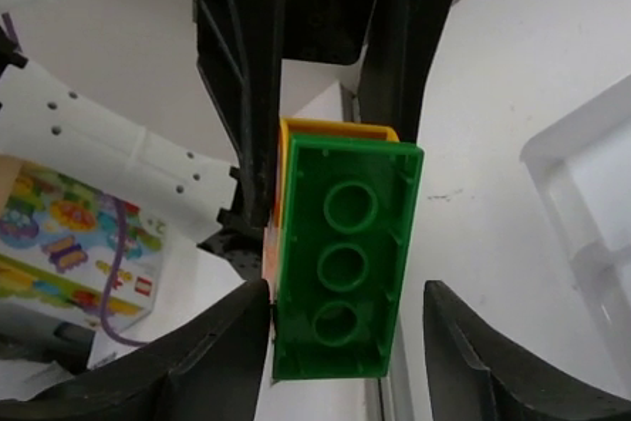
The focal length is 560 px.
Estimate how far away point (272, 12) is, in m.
0.151
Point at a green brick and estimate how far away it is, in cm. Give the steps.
Position in the image: (351, 187)
Endpoints: (281, 255), (404, 265)
Size in pixels = √((404 − 281)² + (265 − 255)²) = 123 px
True size ≈ 3.2 cm
Depth = focal length × true size / size in pixels = 560 × 3.2 / 123 = 14.6 cm
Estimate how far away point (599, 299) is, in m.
0.380
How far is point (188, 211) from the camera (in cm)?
47.2
